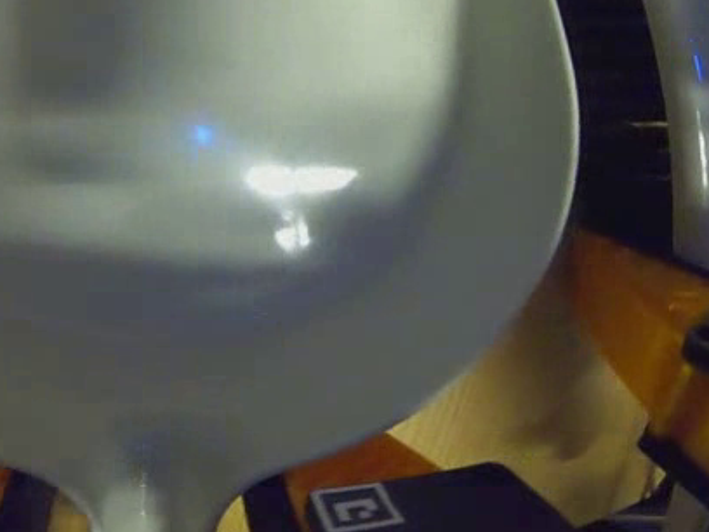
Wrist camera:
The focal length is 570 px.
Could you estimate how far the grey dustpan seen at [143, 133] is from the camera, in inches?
Its depth is about 5.1 in.
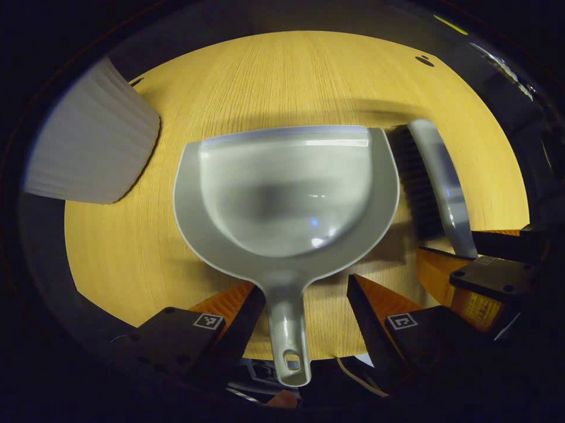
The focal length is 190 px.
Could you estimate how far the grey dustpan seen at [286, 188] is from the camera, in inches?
Its depth is about 5.7 in.
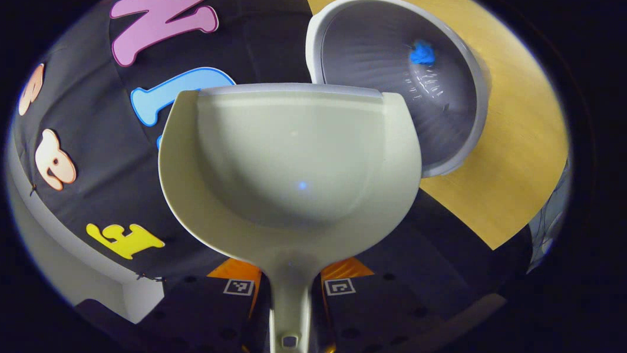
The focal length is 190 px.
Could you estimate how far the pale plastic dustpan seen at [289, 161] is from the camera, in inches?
Its depth is about 6.4 in.
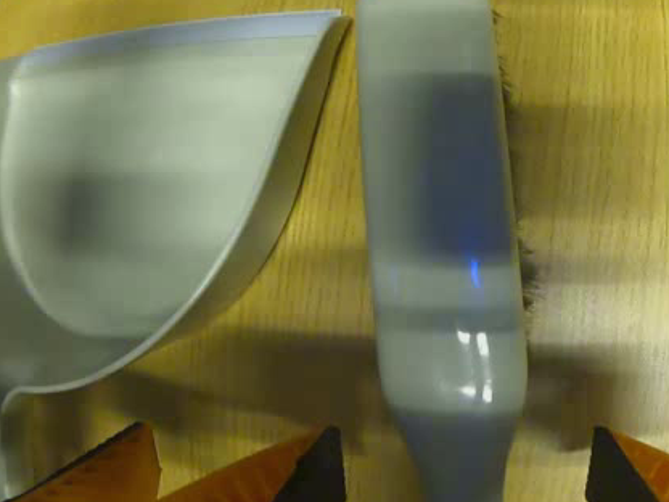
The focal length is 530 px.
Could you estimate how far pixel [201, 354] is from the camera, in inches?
Its depth is about 7.3 in.
